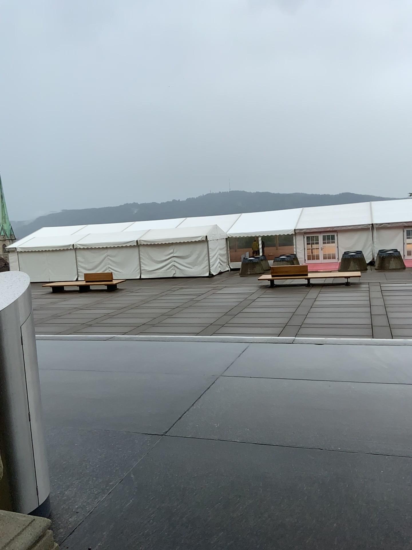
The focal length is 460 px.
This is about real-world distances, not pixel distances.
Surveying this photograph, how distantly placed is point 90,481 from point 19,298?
1.22 metres

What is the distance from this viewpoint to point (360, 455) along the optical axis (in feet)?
9.23

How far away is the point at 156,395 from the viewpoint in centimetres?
403

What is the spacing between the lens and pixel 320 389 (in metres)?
4.01

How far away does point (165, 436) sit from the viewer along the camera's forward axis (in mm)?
3242

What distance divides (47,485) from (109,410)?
1390 mm

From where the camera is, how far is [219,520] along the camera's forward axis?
226cm

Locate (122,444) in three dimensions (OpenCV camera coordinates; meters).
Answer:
(-0.58, 1.18, 3.15)

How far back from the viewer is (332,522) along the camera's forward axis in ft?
7.19

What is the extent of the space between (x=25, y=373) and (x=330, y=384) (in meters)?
2.78

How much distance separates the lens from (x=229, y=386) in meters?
4.16

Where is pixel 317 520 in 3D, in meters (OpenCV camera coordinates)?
(0.53, 1.19, 2.21)

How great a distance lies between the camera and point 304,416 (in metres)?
3.44

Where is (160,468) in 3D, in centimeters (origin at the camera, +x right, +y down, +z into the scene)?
(-28, 119, 279)

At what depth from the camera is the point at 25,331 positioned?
226 centimetres

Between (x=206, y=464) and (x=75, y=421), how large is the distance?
51.1 inches
